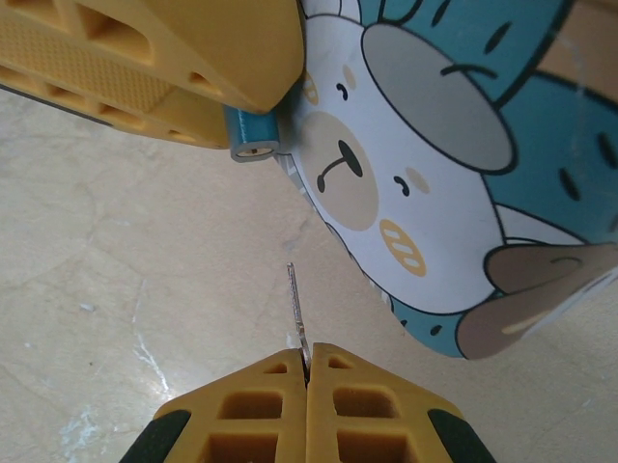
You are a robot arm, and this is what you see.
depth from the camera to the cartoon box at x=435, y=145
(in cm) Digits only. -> 5.5
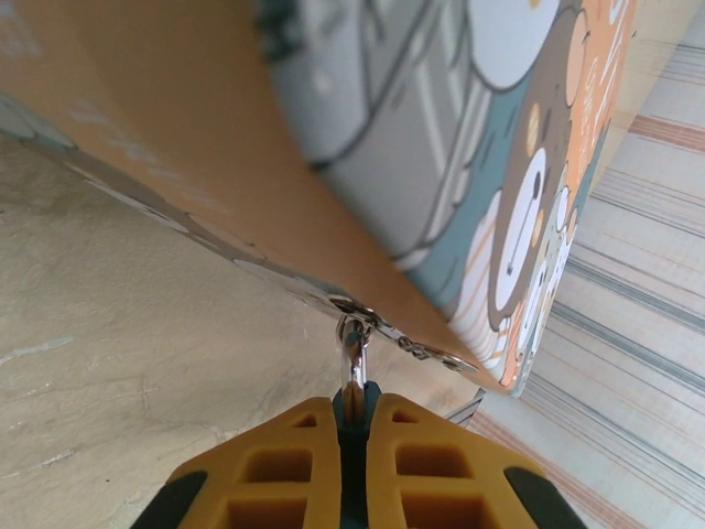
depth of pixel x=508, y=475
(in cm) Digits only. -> 6.1
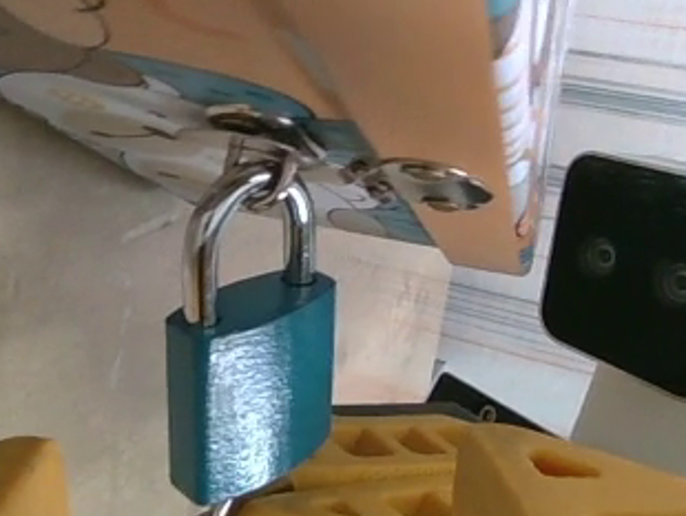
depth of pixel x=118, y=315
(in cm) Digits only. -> 18.1
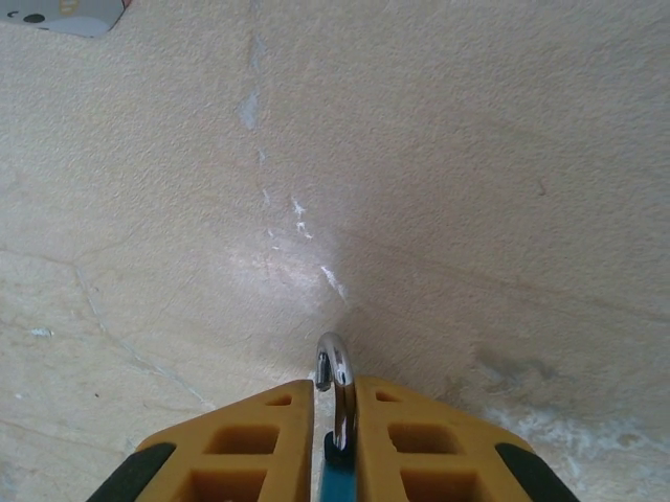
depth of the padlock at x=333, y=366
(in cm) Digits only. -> 8.9
